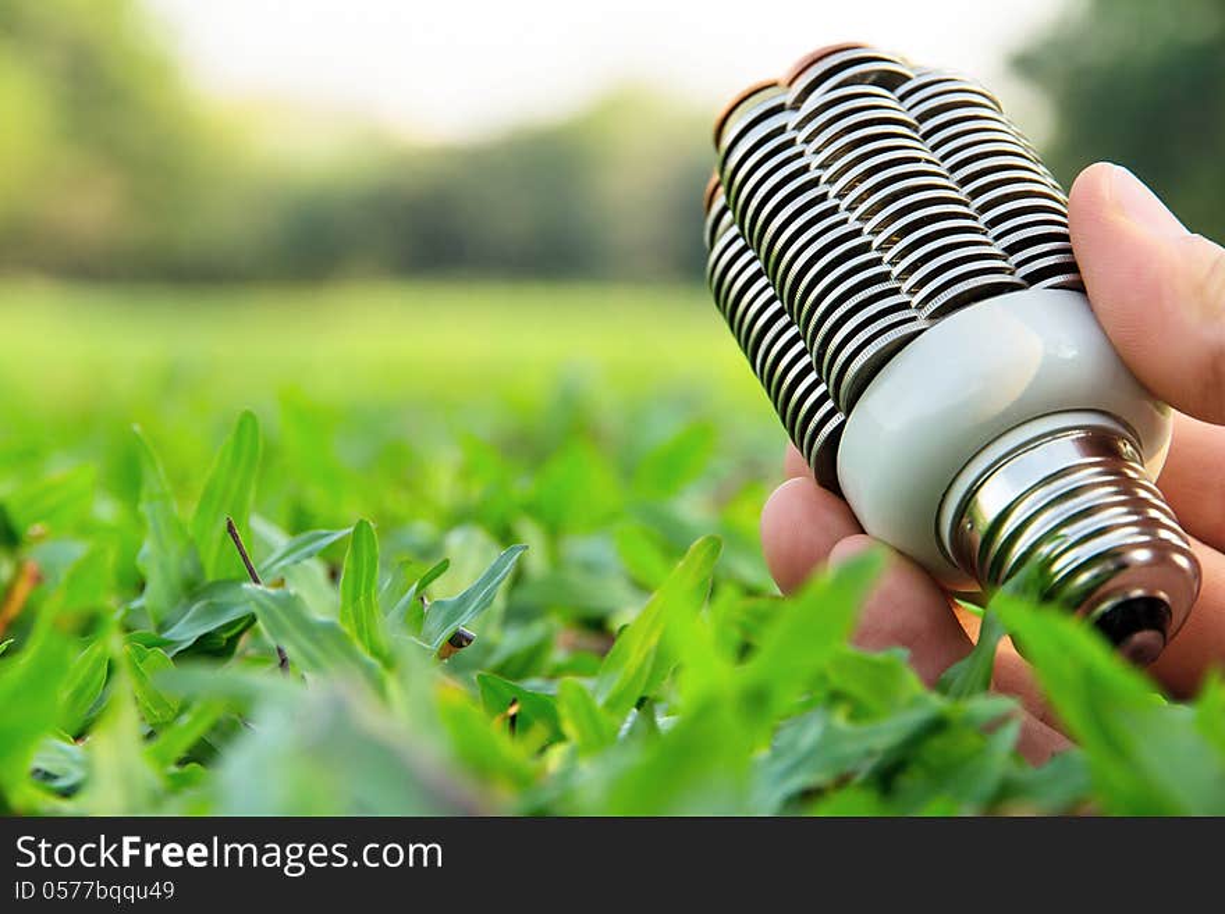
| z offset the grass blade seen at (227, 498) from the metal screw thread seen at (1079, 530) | 0.08 metres. |
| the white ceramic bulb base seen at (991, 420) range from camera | 0.27 metres. |
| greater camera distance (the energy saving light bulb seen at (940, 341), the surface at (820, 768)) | The energy saving light bulb seen at (940, 341). |
